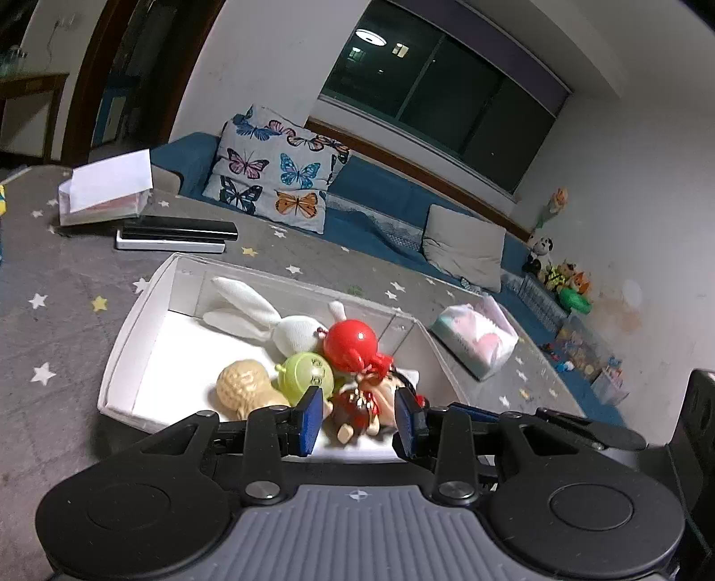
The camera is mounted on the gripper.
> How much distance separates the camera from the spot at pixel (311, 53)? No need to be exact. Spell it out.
One hundred forty-five centimetres.
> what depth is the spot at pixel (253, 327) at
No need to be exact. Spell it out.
Thirty-one centimetres.
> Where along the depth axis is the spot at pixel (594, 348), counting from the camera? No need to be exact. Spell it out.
One hundred fifty-eight centimetres.
